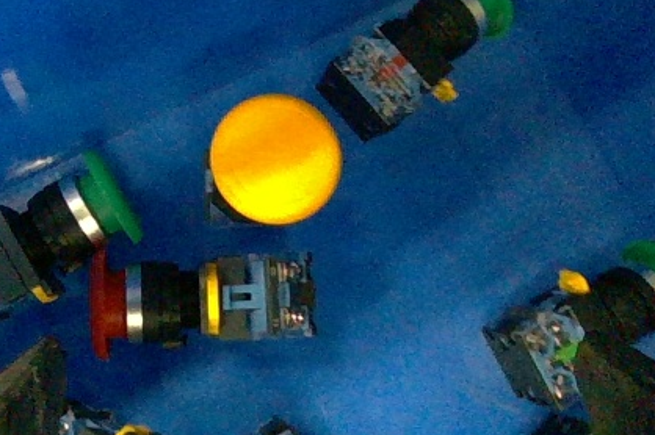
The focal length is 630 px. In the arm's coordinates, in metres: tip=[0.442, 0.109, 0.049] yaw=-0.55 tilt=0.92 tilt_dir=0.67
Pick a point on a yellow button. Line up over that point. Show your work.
Yellow button: pixel (276, 147)
Spot straight below the gripper: (103, 386)
Error right in the image ≈ 0.023 m
Error up in the image ≈ 0.064 m
Image right, in the arm's axes = (cos(yaw), sin(yaw)) = (cos(-0.55), sin(-0.55)) = (0.853, -0.523)
Image up, in the arm's axes = (-sin(yaw), cos(yaw)) = (0.523, 0.853)
Move = error right × image right + error up × image up = 0.023 × (0.853, -0.523) + 0.064 × (0.523, 0.853) = (0.053, 0.043) m
Target = tip + move = (0.442, 0.109) + (0.053, 0.043) = (0.495, 0.152) m
Distance to move = √(0.053² + 0.043²) = 0.068 m
Lined up to begin with (within 0.02 m)? 0.068 ≥ 0.02, so no
